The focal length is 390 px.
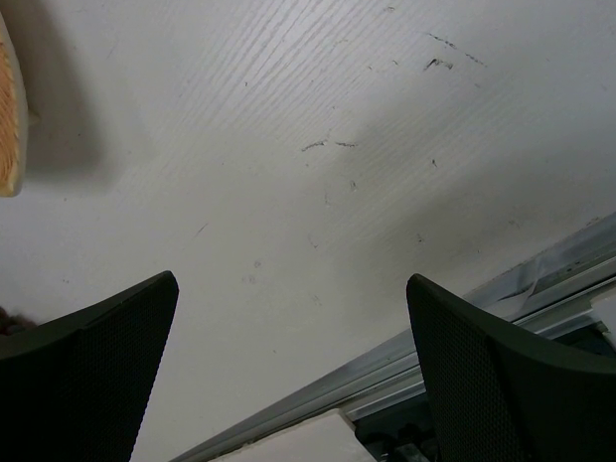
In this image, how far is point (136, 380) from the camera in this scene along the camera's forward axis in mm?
116

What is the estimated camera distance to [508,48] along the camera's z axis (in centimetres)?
19.9

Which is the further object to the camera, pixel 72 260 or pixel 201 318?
pixel 72 260

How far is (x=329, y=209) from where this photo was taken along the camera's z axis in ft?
0.860

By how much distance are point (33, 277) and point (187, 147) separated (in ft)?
0.805

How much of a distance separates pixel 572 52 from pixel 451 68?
2.22 inches

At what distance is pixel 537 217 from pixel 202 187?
8.70 inches

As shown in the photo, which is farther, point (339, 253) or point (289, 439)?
point (289, 439)

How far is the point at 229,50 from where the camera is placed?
9.56 inches

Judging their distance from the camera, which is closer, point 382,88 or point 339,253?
point 382,88

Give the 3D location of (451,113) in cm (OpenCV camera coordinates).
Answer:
(8.1, -6.6, 21.8)

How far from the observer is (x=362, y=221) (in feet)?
0.847

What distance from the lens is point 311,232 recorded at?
273 mm

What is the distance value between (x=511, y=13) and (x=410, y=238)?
133 millimetres

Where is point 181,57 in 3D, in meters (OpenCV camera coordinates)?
(-0.083, -0.114, 0.254)

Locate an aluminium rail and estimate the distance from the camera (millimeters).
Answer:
[394,357], 299 millimeters

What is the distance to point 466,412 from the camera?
0.094m

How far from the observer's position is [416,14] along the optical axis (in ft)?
0.674
